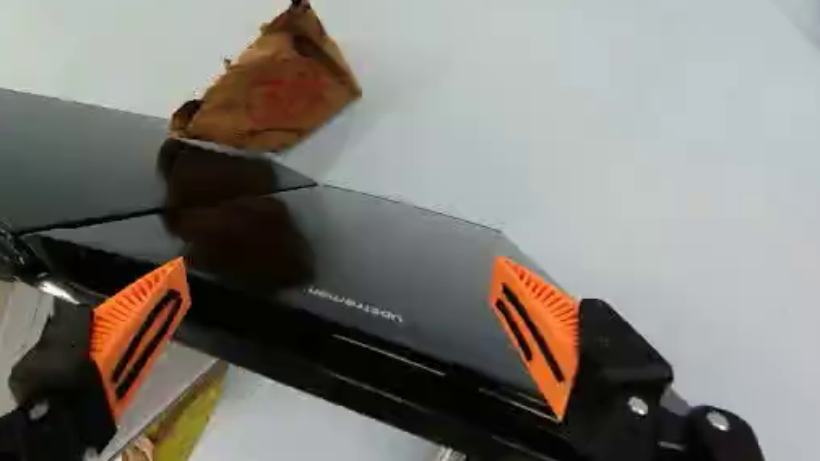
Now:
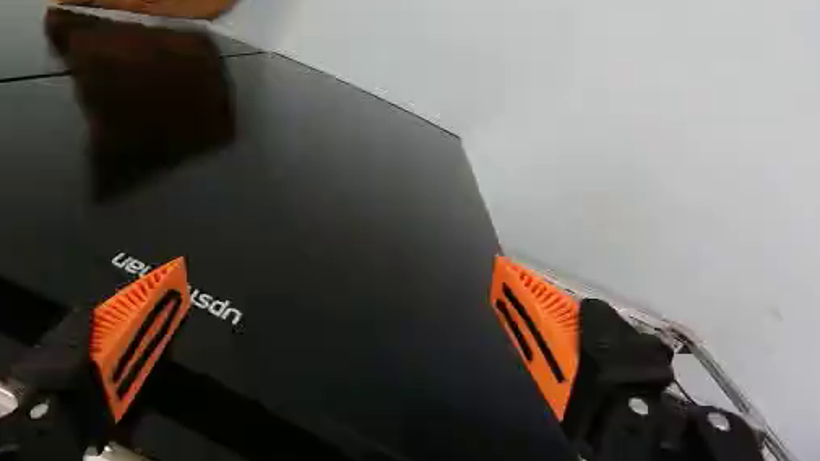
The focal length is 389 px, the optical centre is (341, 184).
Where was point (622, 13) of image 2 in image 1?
[621, 185]
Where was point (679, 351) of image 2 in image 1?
out of view
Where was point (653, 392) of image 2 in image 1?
on the gripper
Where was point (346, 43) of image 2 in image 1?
[387, 183]
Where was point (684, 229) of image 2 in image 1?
[698, 387]
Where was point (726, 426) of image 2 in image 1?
on the gripper
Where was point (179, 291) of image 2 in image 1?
on the gripper
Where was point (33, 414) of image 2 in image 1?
on the gripper
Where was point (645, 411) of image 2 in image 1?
on the gripper
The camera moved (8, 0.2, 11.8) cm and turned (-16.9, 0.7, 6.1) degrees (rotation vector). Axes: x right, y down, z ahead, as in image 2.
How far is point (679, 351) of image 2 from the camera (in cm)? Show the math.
Match in image 1: out of view, so can't triangulate
Estimated depth: about 85.5 cm
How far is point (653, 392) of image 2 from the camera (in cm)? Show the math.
Match in image 1: it moves with the camera, so can't triangulate
Estimated depth: about 11.2 cm
